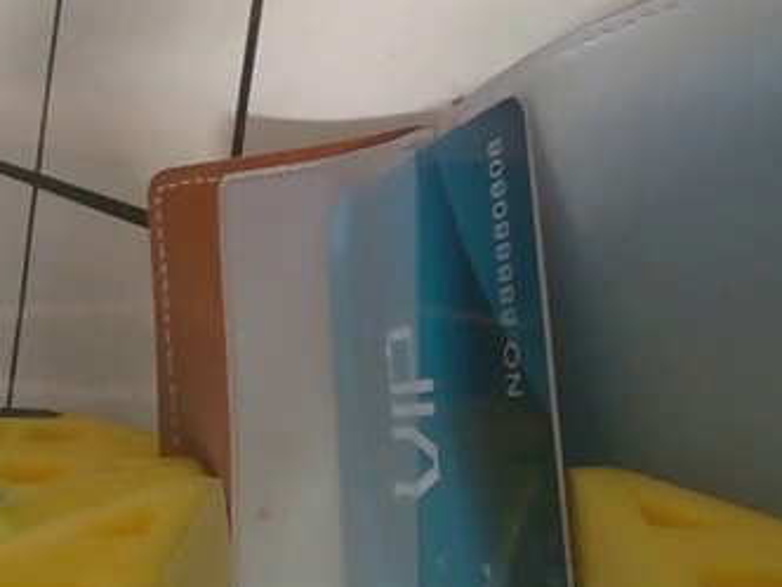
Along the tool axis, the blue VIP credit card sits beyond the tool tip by 0.7 centimetres.
